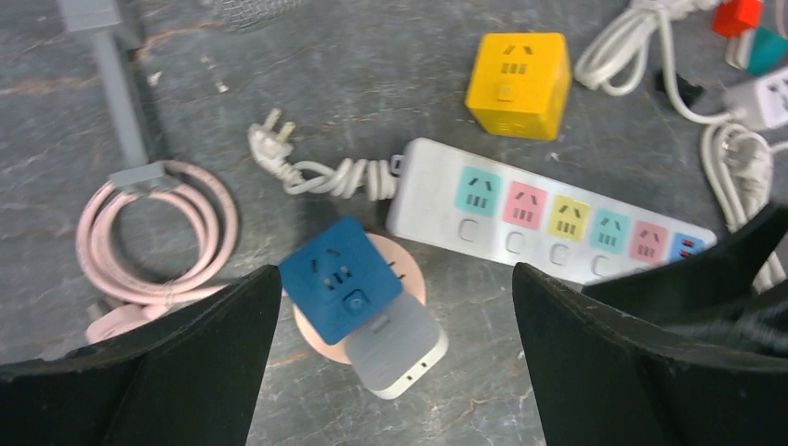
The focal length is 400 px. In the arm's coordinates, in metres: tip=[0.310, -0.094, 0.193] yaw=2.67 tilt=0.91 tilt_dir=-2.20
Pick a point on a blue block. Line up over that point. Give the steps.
Blue block: at (340, 282)
Going straight down, the gripper lands at: (365, 257)
Error right in the picture ≈ -0.016 m
Error up in the picture ≈ -0.016 m
Picture right, in the arm's axes = (cos(yaw), sin(yaw)) = (cos(2.67), sin(2.67)) = (-0.891, 0.454)
Picture up, in the arm's axes = (-sin(yaw), cos(yaw)) = (-0.454, -0.891)
Move = error right * picture right + error up * picture up = -0.016 * (-0.891, 0.454) + (-0.016) * (-0.454, -0.891) = (0.022, 0.007) m
Goal = tip + move = (0.310, -0.094) + (0.022, 0.007) = (0.332, -0.087) m
Distance to move = sqrt(0.022^2 + 0.007^2) = 0.023 m
Lined up already (within 0.02 m)? 0.023 >= 0.02, so no
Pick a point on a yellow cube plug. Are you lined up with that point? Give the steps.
Yellow cube plug: at (520, 78)
Going straight down, the gripper lands at: (365, 257)
Error right in the picture ≈ 0.112 m
Error up in the picture ≈ 0.122 m
Picture right, in the arm's axes = (cos(yaw), sin(yaw)) = (cos(2.67), sin(2.67)) = (-0.891, 0.454)
Picture up, in the arm's axes = (-sin(yaw), cos(yaw)) = (-0.454, -0.891)
Move = error right * picture right + error up * picture up = 0.112 * (-0.891, 0.454) + 0.122 * (-0.454, -0.891) = (-0.155, -0.058) m
Goal = tip + move = (0.310, -0.094) + (-0.155, -0.058) = (0.155, -0.152) m
Distance to move = sqrt((-0.155)^2 + (-0.058)^2) = 0.165 m
Lined up (within 0.02 m)? 0.165 >= 0.02, so no
